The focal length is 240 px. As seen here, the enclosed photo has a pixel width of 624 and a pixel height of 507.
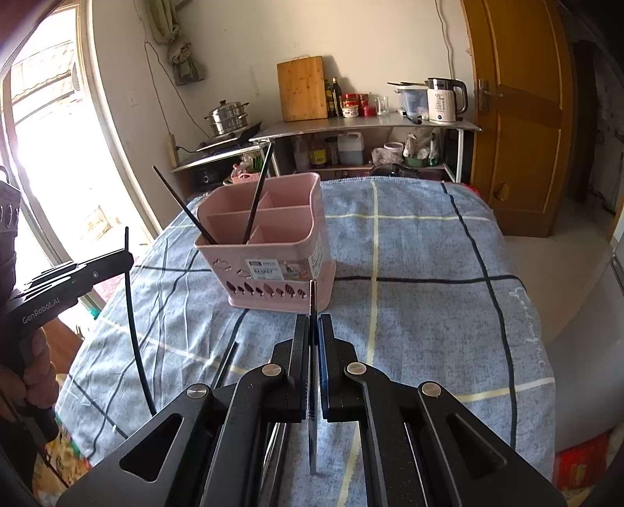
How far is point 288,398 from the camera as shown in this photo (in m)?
0.07

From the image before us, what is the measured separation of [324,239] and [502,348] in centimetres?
25.4

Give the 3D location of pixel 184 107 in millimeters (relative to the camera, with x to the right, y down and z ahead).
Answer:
(-922, -1125, 1305)

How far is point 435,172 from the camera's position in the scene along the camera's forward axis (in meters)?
1.29

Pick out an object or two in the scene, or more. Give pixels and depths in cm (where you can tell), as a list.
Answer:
- metal chopstick (312,296)
- table (428,249): 33.0 cm

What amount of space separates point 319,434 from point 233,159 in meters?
1.57

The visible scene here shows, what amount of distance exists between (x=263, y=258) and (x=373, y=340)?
0.15m

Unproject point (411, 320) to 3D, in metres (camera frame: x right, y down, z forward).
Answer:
(0.116, 0.067, 0.253)

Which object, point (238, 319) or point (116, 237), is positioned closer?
point (238, 319)

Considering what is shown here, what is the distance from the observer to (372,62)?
1066mm

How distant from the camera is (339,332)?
26.4cm

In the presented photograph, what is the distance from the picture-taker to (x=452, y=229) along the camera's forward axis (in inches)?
14.02

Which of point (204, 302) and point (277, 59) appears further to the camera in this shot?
point (277, 59)

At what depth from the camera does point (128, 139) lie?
979mm

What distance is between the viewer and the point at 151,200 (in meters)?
1.26

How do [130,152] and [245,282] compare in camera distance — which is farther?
[130,152]

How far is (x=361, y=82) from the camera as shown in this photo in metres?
1.18

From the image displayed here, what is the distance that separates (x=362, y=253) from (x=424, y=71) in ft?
4.86
